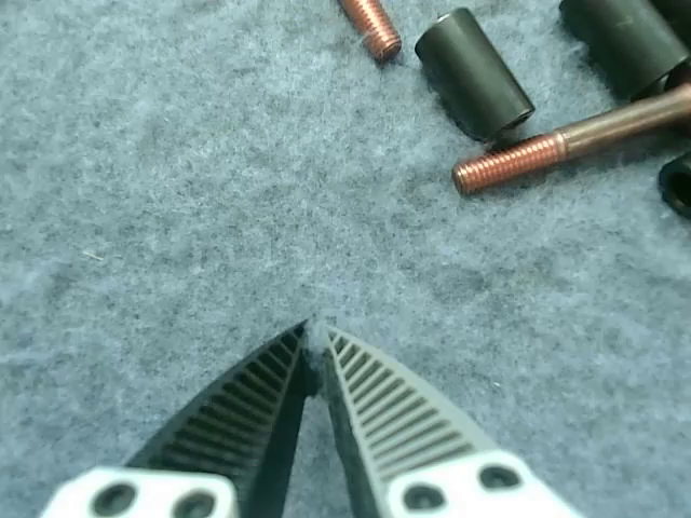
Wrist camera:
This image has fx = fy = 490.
### Could you tell me how long the short black cylindrical sleeve at pixel (475, 73) is in the real world? Answer in a sentence.
I'd say 1.4 in.

### What's the distance from my viewpoint to the grey felt-like table covering at pixel (163, 174)? Answer in a sentence.
The depth is 5.6 in.

### What is the distance between the camera and the short black cylindrical sleeve at pixel (475, 73)? Answer in a sentence.
That's 5.0 in.

